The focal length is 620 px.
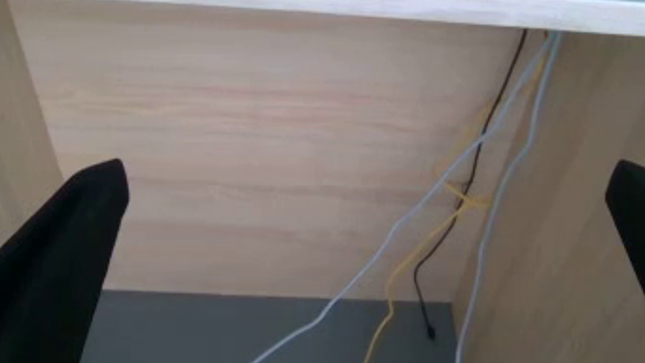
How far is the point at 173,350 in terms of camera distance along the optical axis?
1193 millimetres

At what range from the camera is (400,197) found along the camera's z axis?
1.09m

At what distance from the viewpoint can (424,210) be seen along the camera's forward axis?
110.6cm

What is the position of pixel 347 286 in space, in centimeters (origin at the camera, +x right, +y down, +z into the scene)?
(5.0, 21.2, 125.9)

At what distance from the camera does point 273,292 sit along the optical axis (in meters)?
1.28

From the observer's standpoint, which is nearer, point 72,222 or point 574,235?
point 72,222

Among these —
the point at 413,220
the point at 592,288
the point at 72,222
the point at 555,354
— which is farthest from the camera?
the point at 413,220

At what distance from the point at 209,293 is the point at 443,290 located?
0.47 m

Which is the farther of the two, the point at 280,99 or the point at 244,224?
the point at 244,224

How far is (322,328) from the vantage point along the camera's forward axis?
123.6 cm

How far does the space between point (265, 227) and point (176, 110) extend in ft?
0.94

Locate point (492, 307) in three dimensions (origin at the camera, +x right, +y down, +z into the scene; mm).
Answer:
(284, 211, 1045)

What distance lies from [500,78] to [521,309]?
0.34 m

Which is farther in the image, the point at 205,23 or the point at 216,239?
the point at 216,239

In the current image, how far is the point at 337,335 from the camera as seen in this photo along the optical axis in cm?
122.7

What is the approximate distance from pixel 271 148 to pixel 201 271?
349 mm

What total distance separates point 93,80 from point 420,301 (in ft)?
2.48

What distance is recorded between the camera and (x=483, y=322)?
108.4 cm

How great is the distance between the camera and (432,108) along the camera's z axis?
961 mm

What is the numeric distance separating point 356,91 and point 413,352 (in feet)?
1.80

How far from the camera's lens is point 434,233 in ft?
3.77

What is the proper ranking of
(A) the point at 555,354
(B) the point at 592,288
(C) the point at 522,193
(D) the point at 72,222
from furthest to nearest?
1. (C) the point at 522,193
2. (A) the point at 555,354
3. (B) the point at 592,288
4. (D) the point at 72,222

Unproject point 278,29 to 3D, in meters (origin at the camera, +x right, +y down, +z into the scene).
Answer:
(-0.059, -0.207, 0.875)
